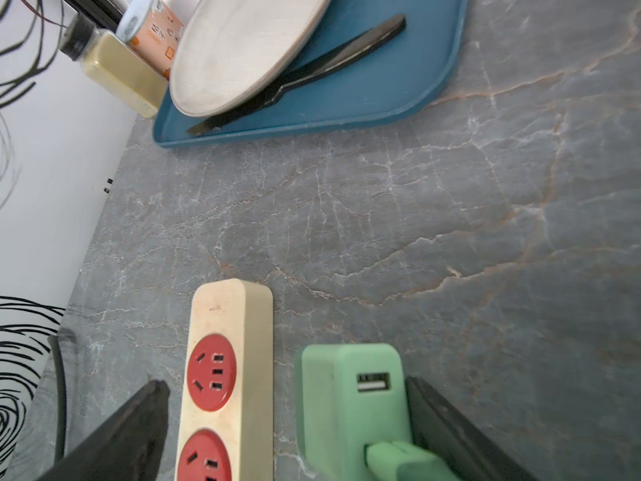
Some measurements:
- fingers-to-black knife at x=375, y=37 vertical offset, gripper frame (cm; positive means down): -12
- required lateral move for the beige power strip at x=231, y=311: left
- the blue tray at x=383, y=89 horizontal side vs hand: right
- sideways offset of the black knife at x=375, y=37 from fingertips (cm; count left as positive): -6
- fingers to the beige power strip at x=231, y=311 forward along the tool axis (cm): 6
- the blue tray at x=383, y=89 forward separation from fingertips along the gripper's axis (cm): 13
